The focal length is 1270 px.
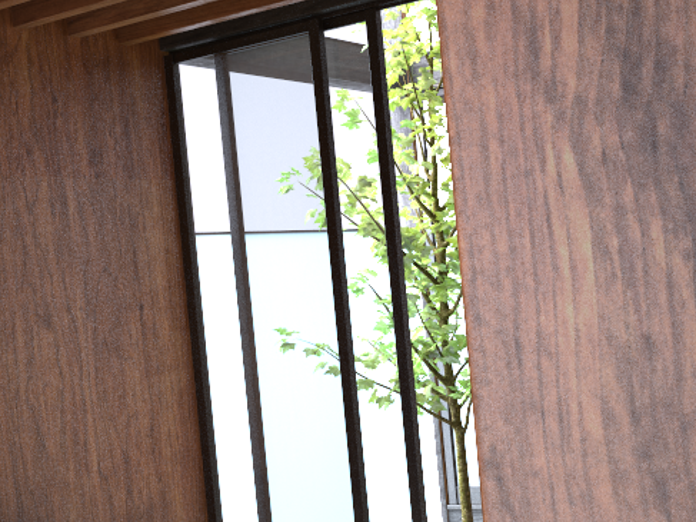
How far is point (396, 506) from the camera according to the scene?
15.8 ft

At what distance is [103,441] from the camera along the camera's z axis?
4745mm

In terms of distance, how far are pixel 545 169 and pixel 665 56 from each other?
4 cm

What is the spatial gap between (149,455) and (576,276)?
480cm

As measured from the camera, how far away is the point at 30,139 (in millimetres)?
4582

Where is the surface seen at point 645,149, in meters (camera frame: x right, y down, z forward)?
(0.06, -0.02, 0.28)

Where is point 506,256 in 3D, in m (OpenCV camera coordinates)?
(0.04, 0.00, 0.30)

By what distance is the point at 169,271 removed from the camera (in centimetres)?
517

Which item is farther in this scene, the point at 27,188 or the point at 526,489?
the point at 27,188

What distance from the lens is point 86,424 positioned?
15.3 ft

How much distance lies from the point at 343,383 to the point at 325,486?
43 cm

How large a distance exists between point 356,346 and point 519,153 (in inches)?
181

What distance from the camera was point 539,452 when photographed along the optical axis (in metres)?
0.30

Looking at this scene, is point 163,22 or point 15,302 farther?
point 163,22

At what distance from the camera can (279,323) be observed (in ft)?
16.4

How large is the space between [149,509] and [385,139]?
67.2 inches

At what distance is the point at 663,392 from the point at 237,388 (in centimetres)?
491

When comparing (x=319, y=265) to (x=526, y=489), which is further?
(x=319, y=265)

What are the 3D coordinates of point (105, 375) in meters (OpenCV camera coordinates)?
(-0.93, 0.44, 4.79)

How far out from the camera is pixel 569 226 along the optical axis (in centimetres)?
29

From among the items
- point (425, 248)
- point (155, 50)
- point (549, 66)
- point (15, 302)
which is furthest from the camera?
point (425, 248)

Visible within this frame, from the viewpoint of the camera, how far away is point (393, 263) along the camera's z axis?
4.77 meters

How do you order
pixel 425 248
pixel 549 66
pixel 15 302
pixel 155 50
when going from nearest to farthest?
1. pixel 549 66
2. pixel 15 302
3. pixel 155 50
4. pixel 425 248
